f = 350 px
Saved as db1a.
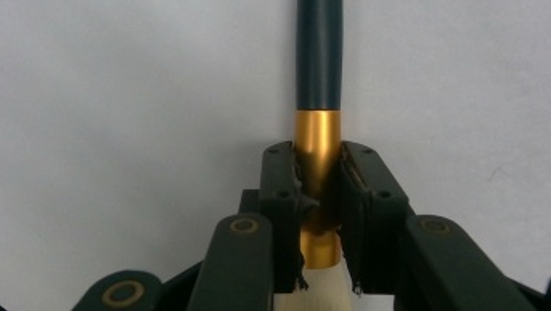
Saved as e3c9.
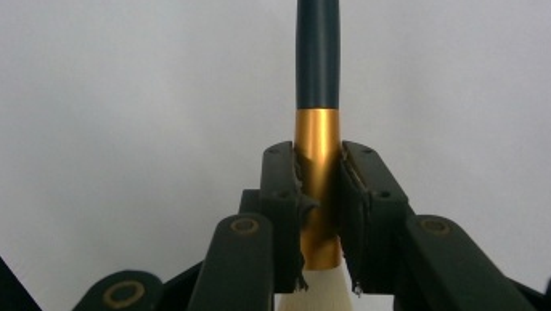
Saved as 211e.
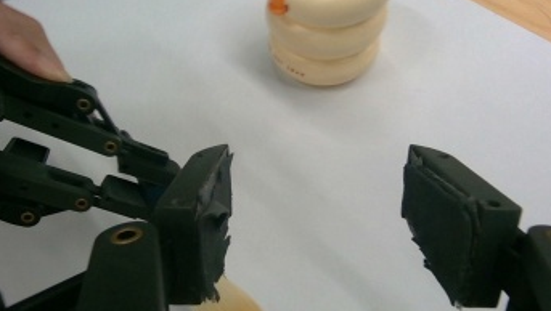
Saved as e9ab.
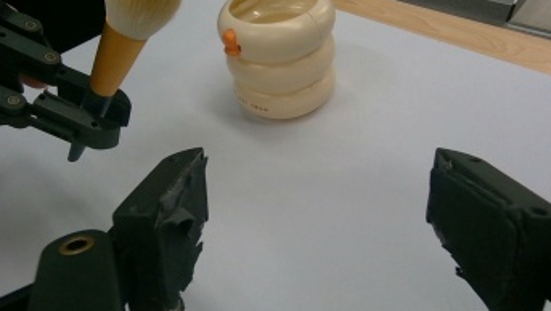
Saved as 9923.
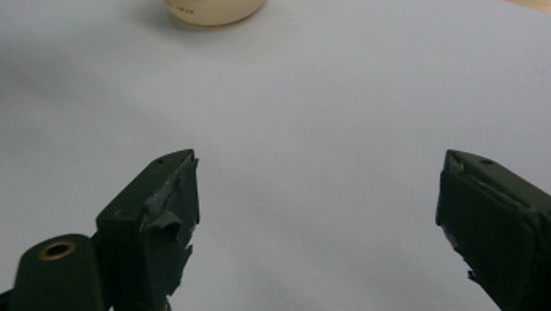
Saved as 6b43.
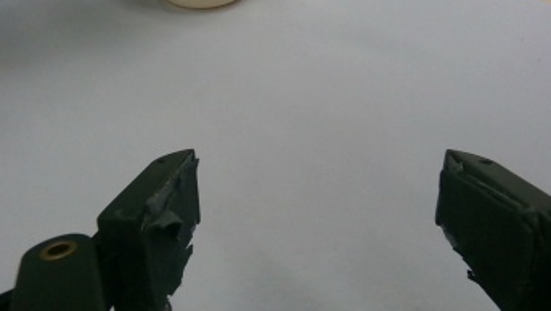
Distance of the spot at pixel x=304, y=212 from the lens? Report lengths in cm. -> 19.6 centimetres
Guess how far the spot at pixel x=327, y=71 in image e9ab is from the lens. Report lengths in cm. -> 31.8 centimetres
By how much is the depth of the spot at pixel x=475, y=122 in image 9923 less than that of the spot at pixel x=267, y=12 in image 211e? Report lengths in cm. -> 4.0 centimetres
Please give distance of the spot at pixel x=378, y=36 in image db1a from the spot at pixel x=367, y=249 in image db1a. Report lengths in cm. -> 6.4 centimetres
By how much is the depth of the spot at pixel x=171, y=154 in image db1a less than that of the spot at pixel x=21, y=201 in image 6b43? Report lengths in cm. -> 9.7 centimetres
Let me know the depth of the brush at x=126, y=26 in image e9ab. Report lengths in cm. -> 12.7 centimetres
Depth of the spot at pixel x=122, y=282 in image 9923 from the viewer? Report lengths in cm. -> 7.2 centimetres
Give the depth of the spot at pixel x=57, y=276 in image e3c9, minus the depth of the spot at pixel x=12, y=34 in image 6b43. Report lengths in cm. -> -12.4 centimetres
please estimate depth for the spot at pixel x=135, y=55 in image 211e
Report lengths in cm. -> 35.3 centimetres
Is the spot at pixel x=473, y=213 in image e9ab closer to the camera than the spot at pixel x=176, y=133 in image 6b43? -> yes
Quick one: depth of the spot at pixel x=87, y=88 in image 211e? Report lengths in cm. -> 15.4 centimetres
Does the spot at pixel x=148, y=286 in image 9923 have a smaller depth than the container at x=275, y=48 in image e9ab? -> yes
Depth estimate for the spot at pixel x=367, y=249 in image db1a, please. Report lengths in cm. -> 7.3 centimetres
